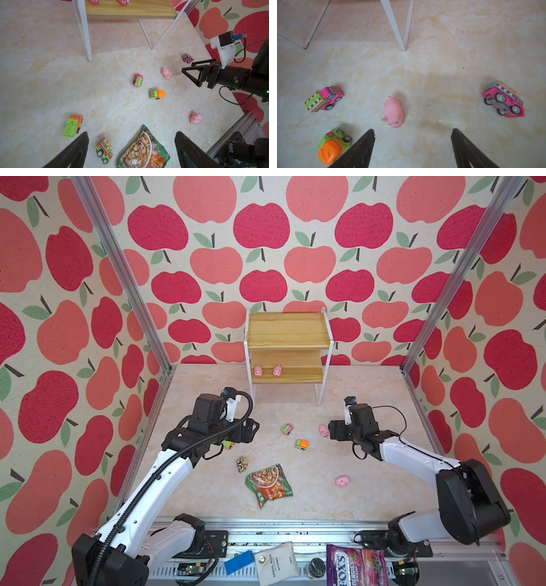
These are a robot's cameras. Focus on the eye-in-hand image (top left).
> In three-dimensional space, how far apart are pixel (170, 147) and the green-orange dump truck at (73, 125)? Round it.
Straight line: 31 centimeters.
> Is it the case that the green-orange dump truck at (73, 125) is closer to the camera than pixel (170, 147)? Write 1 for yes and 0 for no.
1
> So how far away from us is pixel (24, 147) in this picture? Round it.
Roughly 21 centimeters from the viewpoint.
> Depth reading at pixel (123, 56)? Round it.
I'd say 38 centimeters.
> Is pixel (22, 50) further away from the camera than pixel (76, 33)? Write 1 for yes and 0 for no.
0
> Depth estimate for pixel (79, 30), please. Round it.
Maybe 36 centimeters.
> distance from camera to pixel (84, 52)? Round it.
Estimated at 34 centimeters.
